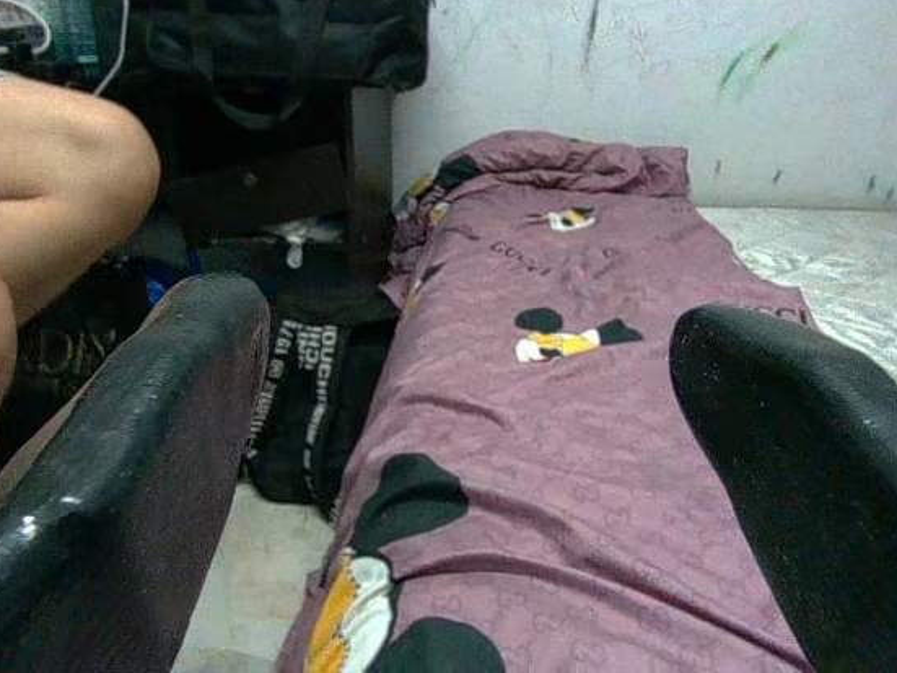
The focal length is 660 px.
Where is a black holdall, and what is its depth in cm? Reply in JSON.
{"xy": [261, 12], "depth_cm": 92.0}
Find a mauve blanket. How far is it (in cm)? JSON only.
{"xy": [536, 522], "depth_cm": 39.9}
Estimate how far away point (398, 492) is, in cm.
45.2
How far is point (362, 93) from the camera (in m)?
1.048
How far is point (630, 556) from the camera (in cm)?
36.7
